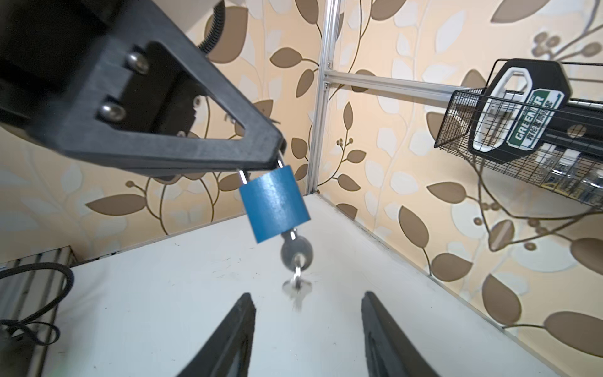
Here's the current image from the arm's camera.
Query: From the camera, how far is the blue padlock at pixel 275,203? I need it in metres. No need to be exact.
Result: 0.09 m.
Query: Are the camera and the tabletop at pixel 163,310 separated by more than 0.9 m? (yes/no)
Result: No.
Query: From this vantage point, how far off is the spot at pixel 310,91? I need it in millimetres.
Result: 757 mm.
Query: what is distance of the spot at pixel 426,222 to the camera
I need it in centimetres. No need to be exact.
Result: 57 cm.
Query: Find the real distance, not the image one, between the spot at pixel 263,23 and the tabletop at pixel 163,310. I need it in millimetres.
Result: 682 mm.
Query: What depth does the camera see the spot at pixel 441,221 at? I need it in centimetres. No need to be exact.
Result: 54 cm.
